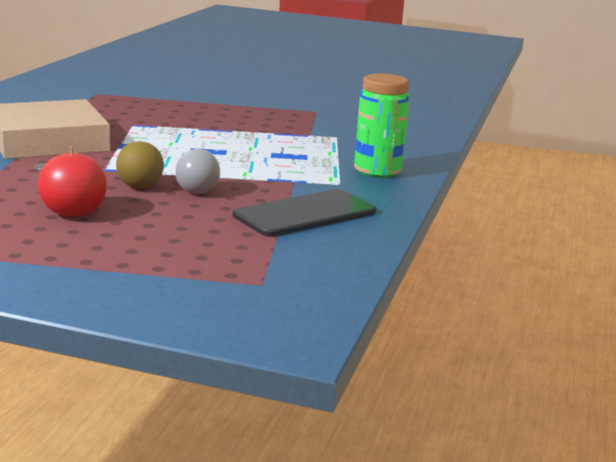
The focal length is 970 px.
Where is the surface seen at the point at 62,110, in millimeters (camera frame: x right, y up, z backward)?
(-334, 164, -1324)

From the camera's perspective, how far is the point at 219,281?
3.072ft

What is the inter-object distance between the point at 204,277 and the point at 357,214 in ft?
0.790

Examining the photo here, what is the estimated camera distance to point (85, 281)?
0.919 meters

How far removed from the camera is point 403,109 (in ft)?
4.025

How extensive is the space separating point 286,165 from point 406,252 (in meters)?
0.299

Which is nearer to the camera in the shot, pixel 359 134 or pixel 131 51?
pixel 359 134

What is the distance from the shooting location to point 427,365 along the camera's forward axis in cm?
239.0

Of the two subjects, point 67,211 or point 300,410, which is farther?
point 300,410

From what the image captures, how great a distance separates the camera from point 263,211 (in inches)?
43.14

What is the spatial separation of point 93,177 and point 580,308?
199.5cm

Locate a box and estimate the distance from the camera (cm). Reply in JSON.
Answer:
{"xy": [51, 128], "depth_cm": 124.8}

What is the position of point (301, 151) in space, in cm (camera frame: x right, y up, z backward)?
(-0.9, 11.0, -134.3)

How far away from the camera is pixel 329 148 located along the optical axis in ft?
4.465

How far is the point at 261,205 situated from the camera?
3.647ft

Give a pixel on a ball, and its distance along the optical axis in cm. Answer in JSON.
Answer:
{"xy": [198, 171], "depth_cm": 112.6}

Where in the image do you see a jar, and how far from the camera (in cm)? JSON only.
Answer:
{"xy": [382, 125], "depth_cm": 122.5}

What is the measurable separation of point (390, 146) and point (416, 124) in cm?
28.8

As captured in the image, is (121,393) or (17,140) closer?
(17,140)

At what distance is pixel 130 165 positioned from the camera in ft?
3.709
